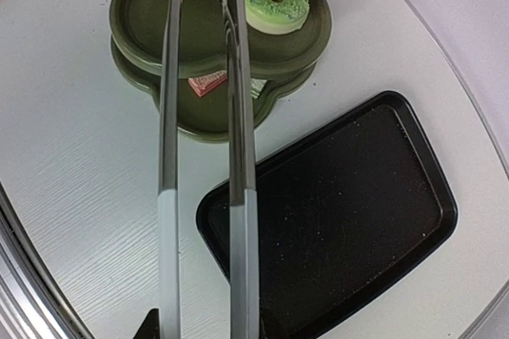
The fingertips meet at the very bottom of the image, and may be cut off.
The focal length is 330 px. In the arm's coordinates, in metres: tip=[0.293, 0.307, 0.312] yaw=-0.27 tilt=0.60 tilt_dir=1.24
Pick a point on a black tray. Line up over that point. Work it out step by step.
Black tray: at (356, 201)
Where the gripper would land: (201, 234)
Offset right in the image ≈ 0.211 m
Offset up in the image ≈ 0.033 m
Image right, in the arm's axes = (cos(yaw), sin(yaw)) = (cos(-0.27), sin(-0.27)) = (0.964, -0.267)
Image up, in the arm's axes = (-sin(yaw), cos(yaw)) = (0.267, 0.964)
Move = offset right · image right + offset up · image up = 0.211 · (0.964, -0.267) + 0.033 · (0.267, 0.964) = (0.212, -0.025) m
Target = tip + move = (0.293, 0.307) + (0.212, -0.025) = (0.505, 0.282) m
Length of the move = √(0.212² + (-0.025)²) = 0.213 m
Already lined up (within 0.02 m)? 0.213 ≥ 0.02, so no
